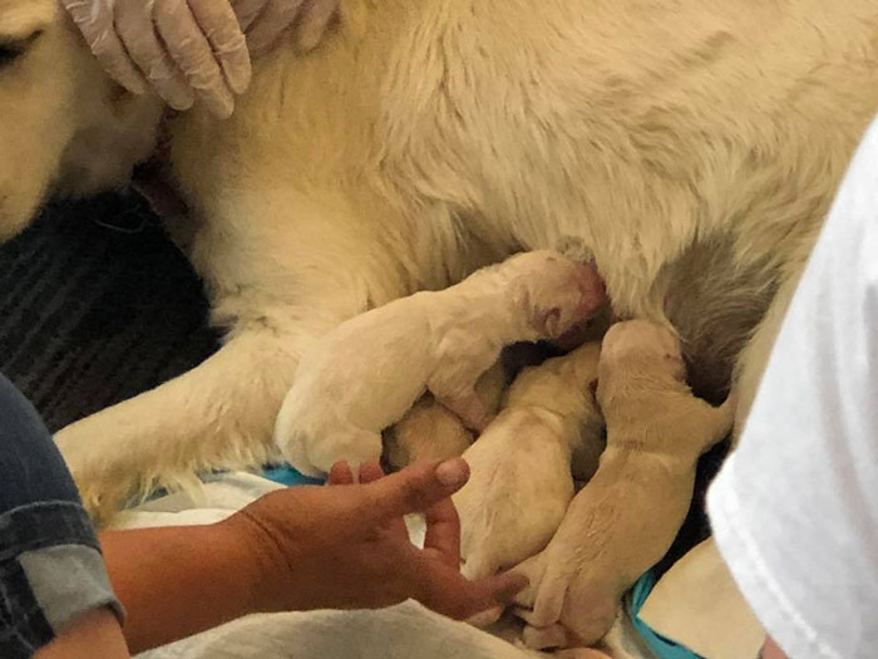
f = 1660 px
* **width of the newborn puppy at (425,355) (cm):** 8.3
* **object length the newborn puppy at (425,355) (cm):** 20.0
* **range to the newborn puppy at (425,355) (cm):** 92.3
